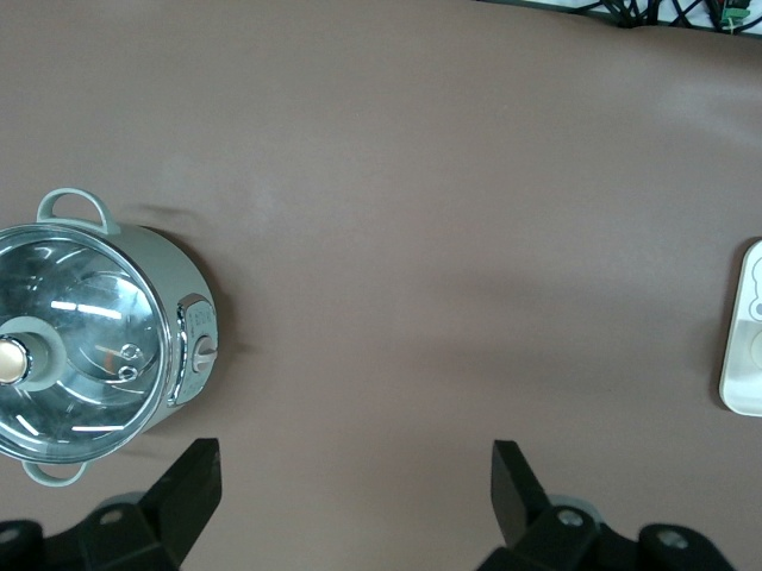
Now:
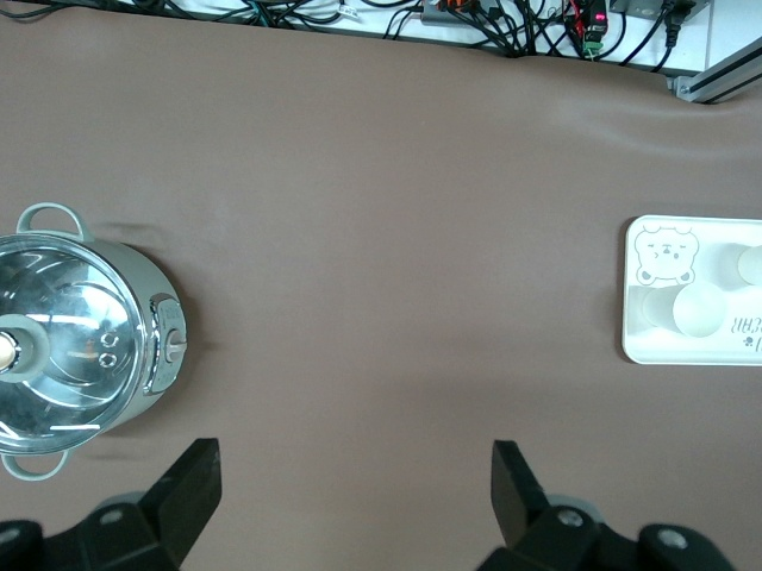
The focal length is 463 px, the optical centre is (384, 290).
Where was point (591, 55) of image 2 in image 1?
[731, 26]
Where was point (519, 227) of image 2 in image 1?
[609, 240]
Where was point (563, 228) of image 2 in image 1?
[663, 245]
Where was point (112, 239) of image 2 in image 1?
[144, 224]
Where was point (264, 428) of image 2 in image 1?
[297, 441]
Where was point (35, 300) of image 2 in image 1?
[60, 290]
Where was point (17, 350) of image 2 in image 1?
[28, 359]
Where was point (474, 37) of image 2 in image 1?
[581, 0]
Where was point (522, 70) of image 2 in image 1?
[635, 44]
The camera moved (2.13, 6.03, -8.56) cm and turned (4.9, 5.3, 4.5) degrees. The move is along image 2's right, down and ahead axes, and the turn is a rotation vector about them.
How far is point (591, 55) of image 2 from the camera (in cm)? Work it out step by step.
In image 1: (731, 26)
Lens distortion: small
Corrected for the turn = (731, 26) rotated by (-4.9, -5.3, -4.5) degrees = (638, 68)
Shift in x = 638 - 591 = 47 px
Pixels from centre = 638 - 384 = 254 px
Depth = (focal length × move right - pixels from centre × move ahead) / shift = (463 × 2.13 - 254 × (-8.56)) / 47 = (986.19 - (-2174.24)) / 47 = 3160.43 / 47 = 67.2 cm
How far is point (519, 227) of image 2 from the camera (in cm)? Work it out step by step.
In image 1: (609, 240)
Lens distortion: small
Corrected for the turn = (609, 240) rotated by (-4.9, -5.3, -4.5) degrees = (554, 266)
Shift in y = 266 - 227 = 39 px
Pixels from centre = 266 - 290 = -24 px
Depth = (focal length × move down - pixels from centre × move ahead) / shift = (463 × 6.03 - (-24) × (-8.56)) / 39 = (2791.89 - 205.44) / 39 = 2586.45 / 39 = 66.3 cm
